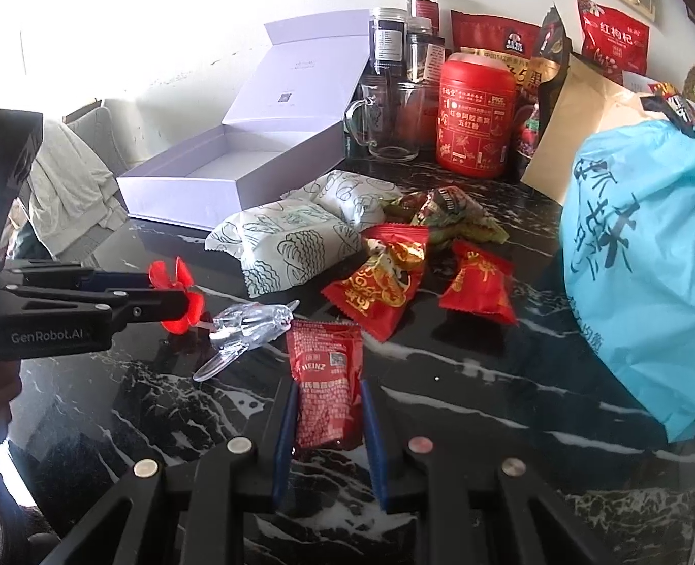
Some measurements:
Please tell me whether pixel (556, 175) or pixel (143, 112) is farther from the camera. Answer in JSON.
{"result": "pixel (143, 112)"}

distance camera pixel (363, 312)
Use centimetres. Answer in JSON.
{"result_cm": 19.8}

Work out how far pixel (174, 106) is from the camera's viewpoint. Use centimetres. Answer in JSON.
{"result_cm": 73.2}

Between pixel (64, 303) and pixel (228, 86), which is at greater depth? Answer in JSON.
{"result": "pixel (228, 86)"}

what depth is pixel (245, 158) at
Use centimetres. Answer in JSON.
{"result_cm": 44.3}

